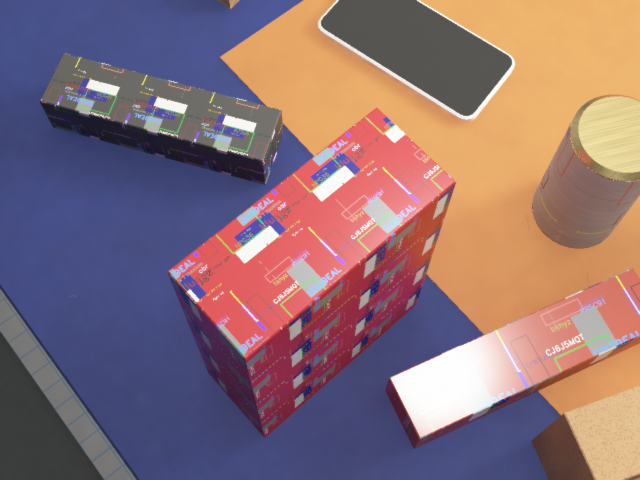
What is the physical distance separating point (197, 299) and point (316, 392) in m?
0.213

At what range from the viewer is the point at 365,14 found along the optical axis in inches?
30.27

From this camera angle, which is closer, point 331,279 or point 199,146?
point 331,279

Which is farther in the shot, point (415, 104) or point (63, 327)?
point (415, 104)

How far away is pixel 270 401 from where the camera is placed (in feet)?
1.835

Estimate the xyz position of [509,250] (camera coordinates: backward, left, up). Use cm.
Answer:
(-69.3, -14.6, -0.8)

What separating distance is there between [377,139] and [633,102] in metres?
0.211

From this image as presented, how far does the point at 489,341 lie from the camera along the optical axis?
2.047ft

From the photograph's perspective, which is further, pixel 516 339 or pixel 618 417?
pixel 516 339

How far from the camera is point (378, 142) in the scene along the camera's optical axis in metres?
0.496

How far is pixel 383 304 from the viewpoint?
588mm

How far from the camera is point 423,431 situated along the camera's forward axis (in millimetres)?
599

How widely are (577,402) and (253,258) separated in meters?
0.303

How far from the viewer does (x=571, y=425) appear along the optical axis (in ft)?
1.800

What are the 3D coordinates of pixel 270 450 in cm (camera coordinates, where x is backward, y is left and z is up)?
(-63.2, 3.5, -14.8)

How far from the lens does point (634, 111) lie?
60.1 centimetres

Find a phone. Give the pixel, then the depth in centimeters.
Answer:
[420,52], 75.4 centimeters

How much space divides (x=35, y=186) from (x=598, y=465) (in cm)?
46.4
